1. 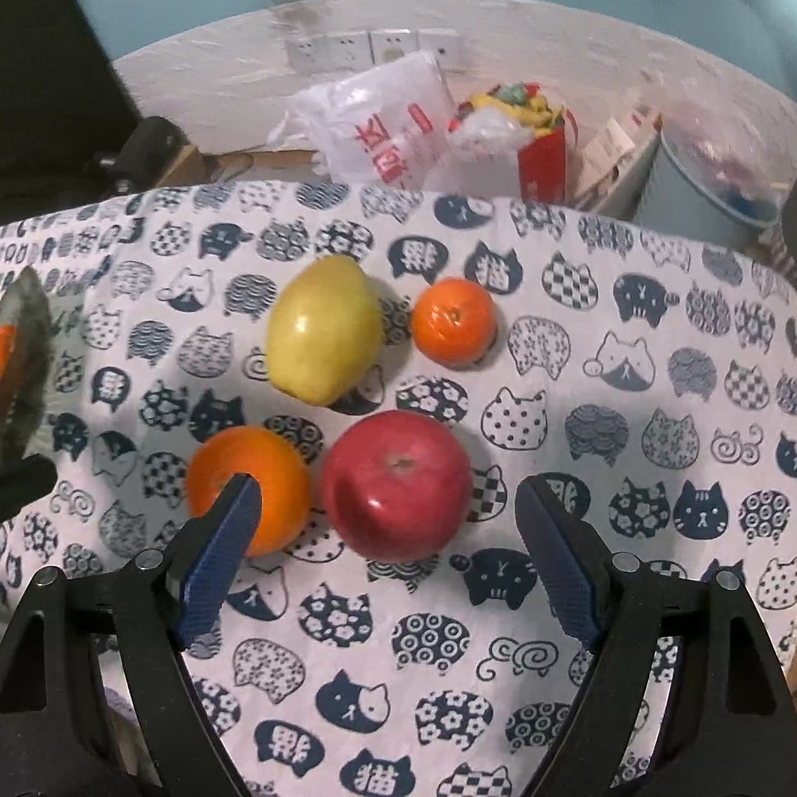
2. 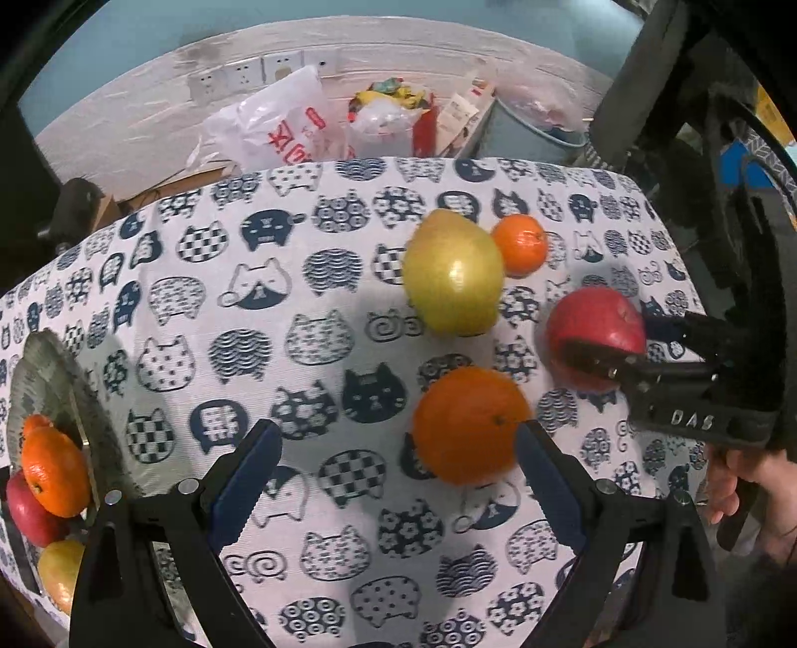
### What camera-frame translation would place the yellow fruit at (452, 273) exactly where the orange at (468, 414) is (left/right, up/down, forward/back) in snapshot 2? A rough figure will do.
Right: 0 centimetres, down: 7 centimetres, back: 2 centimetres.

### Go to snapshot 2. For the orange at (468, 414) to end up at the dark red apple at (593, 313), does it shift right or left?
Right.

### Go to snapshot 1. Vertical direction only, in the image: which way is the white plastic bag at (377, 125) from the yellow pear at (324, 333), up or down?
Up.

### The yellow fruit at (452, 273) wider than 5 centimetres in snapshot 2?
Yes.

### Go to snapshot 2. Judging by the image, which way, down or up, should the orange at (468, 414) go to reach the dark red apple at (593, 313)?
Up.

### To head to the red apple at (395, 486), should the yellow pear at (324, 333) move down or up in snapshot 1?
Down.

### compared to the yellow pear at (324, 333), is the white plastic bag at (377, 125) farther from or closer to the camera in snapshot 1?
Farther.

